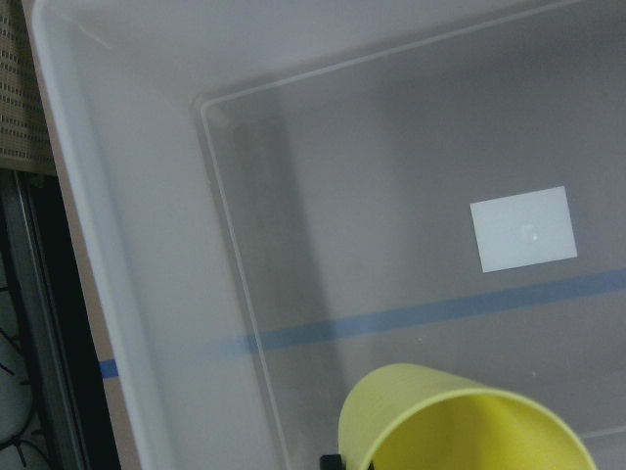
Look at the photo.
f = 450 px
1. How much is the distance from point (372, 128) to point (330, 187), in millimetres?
Point (372, 128) and point (330, 187) sit about 36 mm from each other.
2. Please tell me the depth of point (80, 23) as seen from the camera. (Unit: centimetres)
The camera sees point (80, 23) at a depth of 16 cm.
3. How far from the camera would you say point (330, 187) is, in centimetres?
Looking through the camera, point (330, 187) is about 23 cm away.
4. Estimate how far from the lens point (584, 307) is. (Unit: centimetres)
In camera coordinates, point (584, 307) has a depth of 22 cm.
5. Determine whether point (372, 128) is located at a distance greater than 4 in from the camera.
Yep
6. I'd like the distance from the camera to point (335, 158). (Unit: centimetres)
From the lens, point (335, 158) is about 23 cm away.
